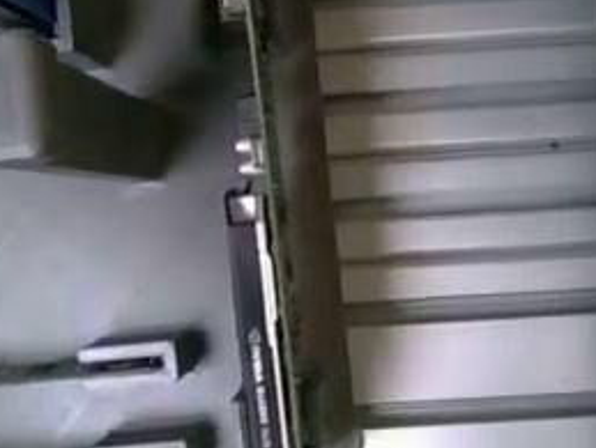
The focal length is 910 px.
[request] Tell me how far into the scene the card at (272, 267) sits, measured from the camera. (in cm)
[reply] 26.4
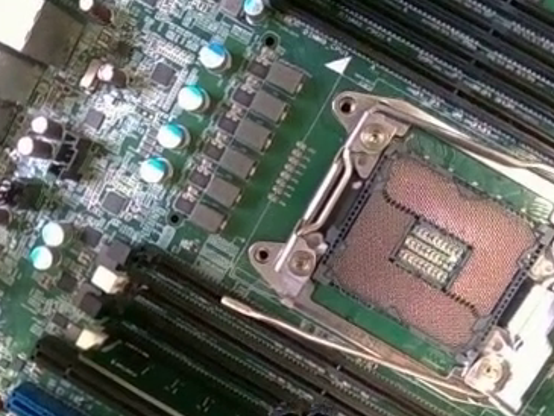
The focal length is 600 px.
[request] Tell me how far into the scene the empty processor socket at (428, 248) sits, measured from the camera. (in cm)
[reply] 19.5
